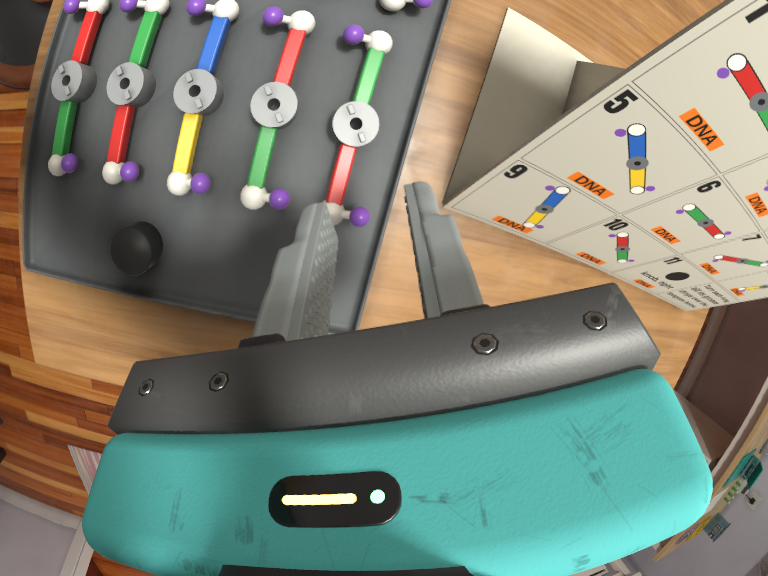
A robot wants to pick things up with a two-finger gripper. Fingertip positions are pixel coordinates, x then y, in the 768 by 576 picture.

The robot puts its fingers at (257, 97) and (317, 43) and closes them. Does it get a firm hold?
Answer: No

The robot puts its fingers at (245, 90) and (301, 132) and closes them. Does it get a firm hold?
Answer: Yes

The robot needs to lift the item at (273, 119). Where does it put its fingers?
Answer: [[239, 106], [312, 111]]

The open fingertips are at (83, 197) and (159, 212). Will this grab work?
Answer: No

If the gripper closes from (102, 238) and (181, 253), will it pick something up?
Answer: Yes

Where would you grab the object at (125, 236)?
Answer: [[123, 212], [157, 278]]

